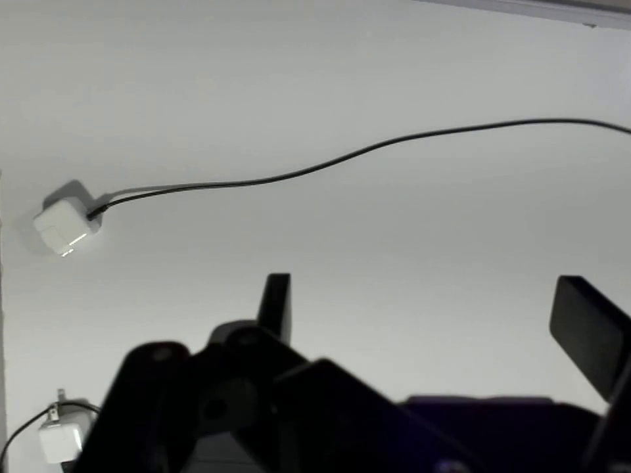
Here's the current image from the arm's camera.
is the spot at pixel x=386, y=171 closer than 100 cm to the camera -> Yes.
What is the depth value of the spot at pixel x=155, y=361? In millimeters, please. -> 105 mm.
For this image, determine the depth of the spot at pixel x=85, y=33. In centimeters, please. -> 48.2 cm.
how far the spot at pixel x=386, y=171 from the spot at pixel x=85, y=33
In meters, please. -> 0.329 m.
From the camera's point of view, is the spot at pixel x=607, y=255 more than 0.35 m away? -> Yes.
